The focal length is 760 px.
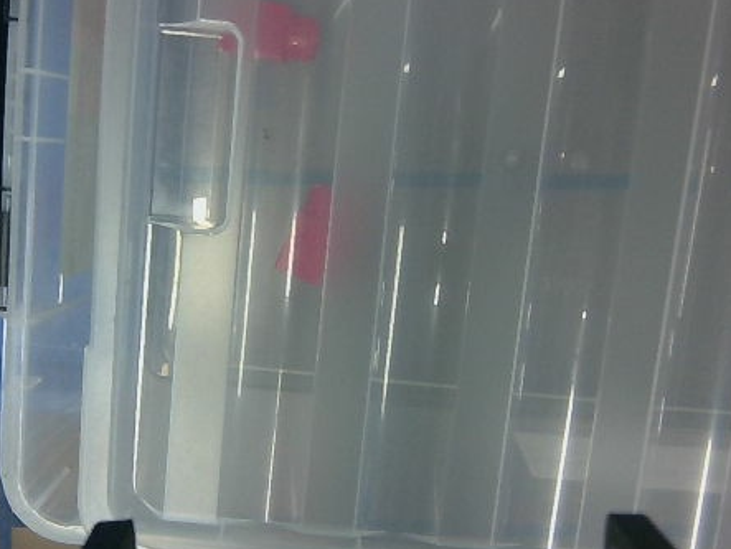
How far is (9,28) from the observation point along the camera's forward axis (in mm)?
303

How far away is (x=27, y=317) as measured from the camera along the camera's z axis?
317 millimetres

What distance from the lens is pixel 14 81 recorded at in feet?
1.004

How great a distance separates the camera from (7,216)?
31.5 cm

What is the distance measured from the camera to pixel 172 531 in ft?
1.044

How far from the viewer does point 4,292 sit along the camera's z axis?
0.320 metres
